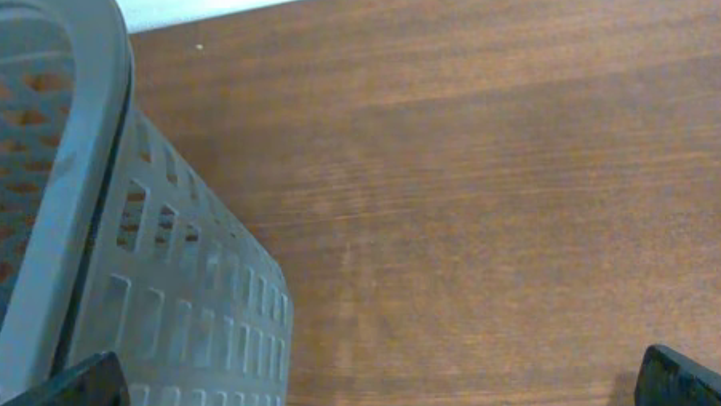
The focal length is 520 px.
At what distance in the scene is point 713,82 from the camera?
0.399 meters

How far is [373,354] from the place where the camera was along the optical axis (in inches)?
15.57

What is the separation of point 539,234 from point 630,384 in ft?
0.394

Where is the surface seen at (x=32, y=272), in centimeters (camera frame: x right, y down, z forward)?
(-8.9, 1.9, 14.5)

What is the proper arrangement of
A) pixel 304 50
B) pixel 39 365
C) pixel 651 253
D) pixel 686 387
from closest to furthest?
pixel 686 387, pixel 39 365, pixel 651 253, pixel 304 50

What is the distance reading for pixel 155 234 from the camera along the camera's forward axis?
220 millimetres

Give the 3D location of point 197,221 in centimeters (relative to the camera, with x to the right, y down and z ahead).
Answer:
(-8.1, 0.9, 26.2)

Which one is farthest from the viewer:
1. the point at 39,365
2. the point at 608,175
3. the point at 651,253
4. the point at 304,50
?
the point at 304,50

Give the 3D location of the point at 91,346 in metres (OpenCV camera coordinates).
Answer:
(-0.084, 0.045, 0.168)

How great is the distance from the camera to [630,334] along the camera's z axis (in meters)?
0.350

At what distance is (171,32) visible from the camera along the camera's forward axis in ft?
1.962

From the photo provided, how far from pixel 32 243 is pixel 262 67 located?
0.417 metres

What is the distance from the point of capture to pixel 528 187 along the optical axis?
1.345 feet

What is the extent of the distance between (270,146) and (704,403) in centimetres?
45.4

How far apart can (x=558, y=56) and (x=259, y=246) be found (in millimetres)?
303

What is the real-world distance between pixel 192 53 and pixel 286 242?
26.1 centimetres

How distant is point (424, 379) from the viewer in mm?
378

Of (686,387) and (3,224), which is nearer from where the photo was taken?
(686,387)

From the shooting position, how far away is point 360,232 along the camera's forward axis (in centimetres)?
43.7

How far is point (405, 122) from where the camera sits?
46.6 cm

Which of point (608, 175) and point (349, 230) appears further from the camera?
point (349, 230)

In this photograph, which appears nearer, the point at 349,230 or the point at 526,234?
the point at 526,234

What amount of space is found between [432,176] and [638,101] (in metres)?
0.179
